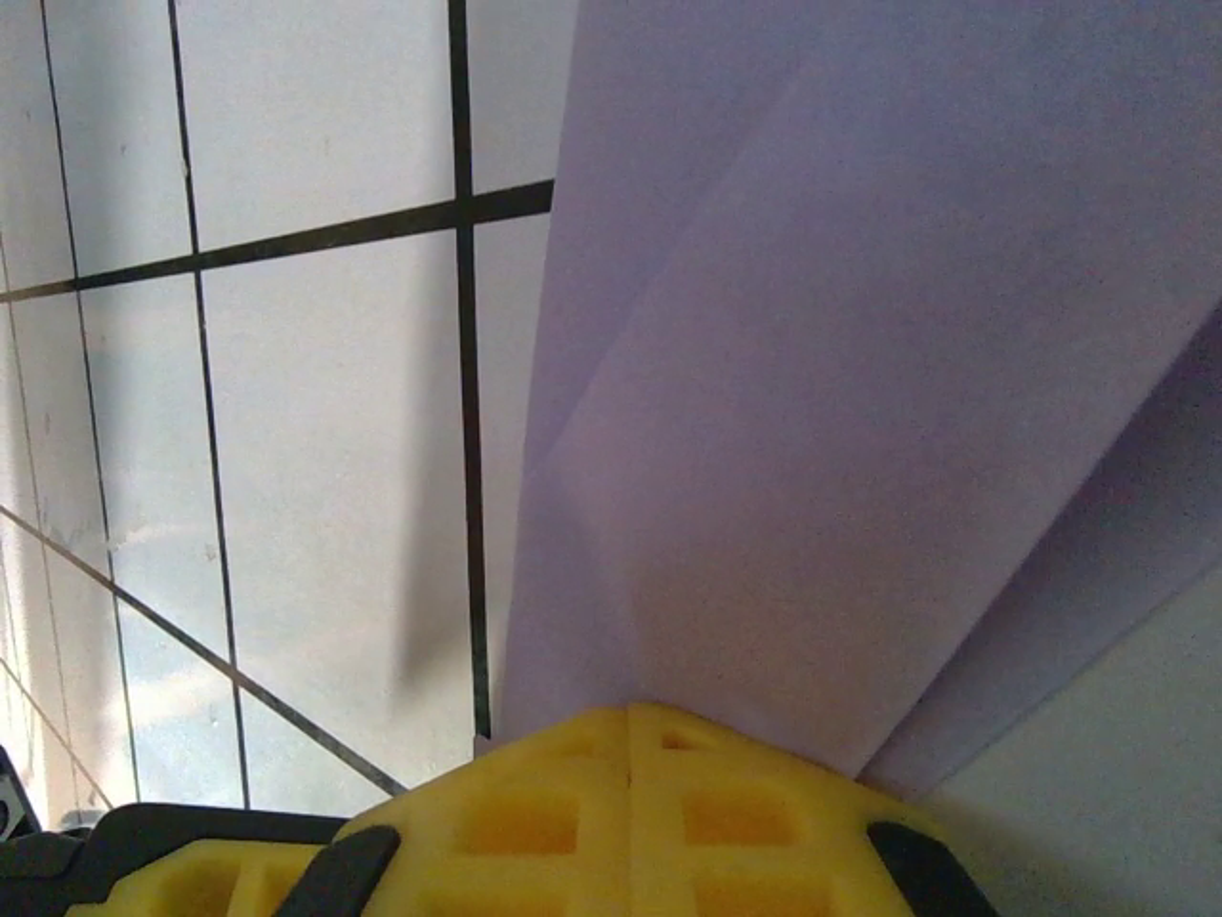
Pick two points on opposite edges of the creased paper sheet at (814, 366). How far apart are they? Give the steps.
Physical size ≈ 6.5 cm
Endpoints: (539, 339), (1141, 399)
Size in the image = √((1141 - 539)² + (399 - 339)²) = 605 px
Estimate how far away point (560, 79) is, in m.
0.090
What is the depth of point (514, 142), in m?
0.097
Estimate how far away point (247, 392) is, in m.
0.161
